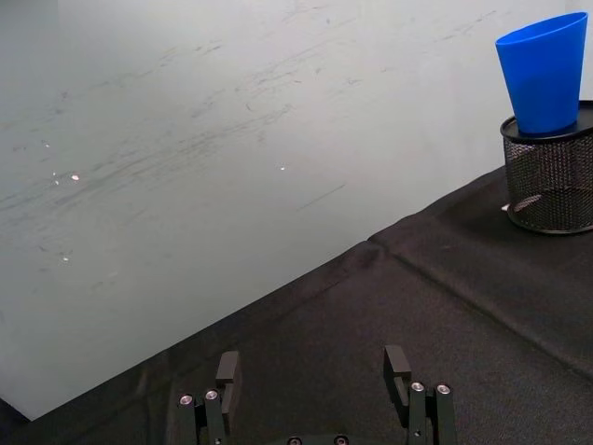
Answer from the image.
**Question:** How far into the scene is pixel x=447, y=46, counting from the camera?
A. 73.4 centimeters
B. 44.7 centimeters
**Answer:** A.

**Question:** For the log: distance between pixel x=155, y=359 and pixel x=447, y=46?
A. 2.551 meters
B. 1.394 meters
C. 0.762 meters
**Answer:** C.

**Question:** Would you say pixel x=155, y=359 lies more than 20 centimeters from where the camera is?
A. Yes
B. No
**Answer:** A.

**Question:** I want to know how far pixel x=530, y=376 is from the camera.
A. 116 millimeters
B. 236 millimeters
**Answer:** B.

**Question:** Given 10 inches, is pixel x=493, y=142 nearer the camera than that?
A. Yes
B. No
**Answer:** B.

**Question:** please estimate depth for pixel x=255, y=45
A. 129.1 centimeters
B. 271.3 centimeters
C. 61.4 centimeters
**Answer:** C.

